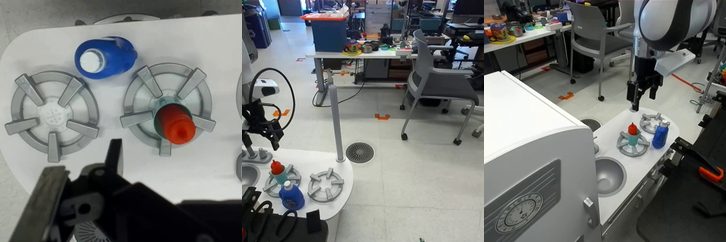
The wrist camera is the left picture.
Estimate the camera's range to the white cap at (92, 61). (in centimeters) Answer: 23.5 cm.
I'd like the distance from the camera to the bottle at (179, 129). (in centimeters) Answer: 26.5 cm.
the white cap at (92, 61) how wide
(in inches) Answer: 1.0 in.
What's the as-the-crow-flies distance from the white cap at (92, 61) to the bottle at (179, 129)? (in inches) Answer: 4.5 in.
